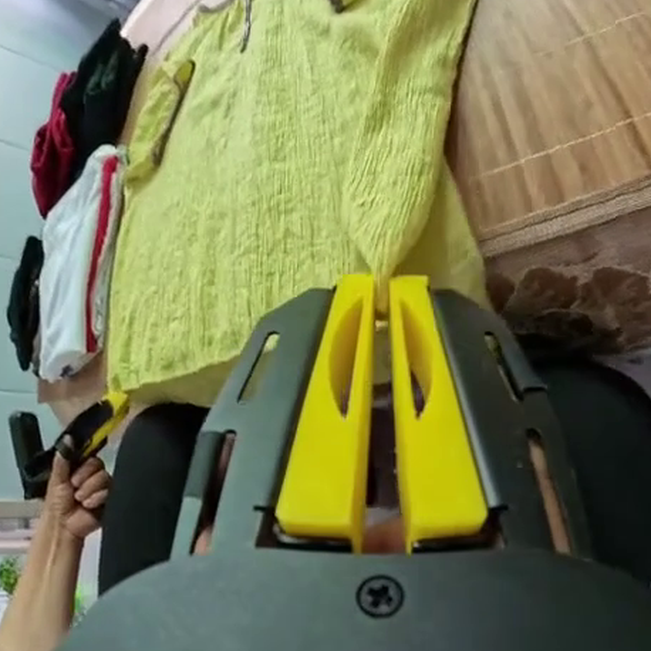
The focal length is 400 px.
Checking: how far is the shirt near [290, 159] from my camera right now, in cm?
37.9

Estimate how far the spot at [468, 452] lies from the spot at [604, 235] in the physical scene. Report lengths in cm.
19.6

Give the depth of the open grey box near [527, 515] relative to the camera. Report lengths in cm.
can't see any open grey box

